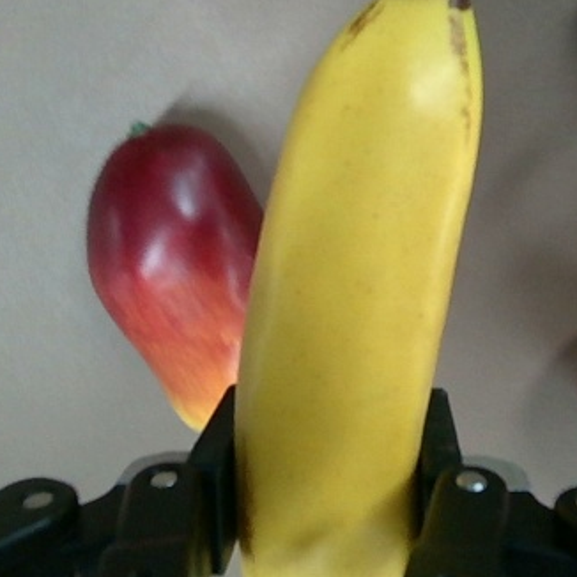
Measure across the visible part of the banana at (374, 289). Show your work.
Physical size ≈ 3.3 cm
Edge pixels: (255, 270), (449, 302)
Size in pixels = √((449 − 255)² + (302 − 270)²) = 197 px
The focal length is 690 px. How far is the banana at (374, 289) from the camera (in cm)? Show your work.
Depth = focal length × physical size ÷ size in pixels = 690 × 3.3 ÷ 197 = 11.6 cm
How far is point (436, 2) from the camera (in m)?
0.113
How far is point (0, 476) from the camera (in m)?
0.309
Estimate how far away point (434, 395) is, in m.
0.156
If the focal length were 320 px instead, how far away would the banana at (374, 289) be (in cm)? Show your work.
Depth = focal length × physical size ÷ size in pixels = 320 × 3.3 ÷ 197 = 5.4 cm
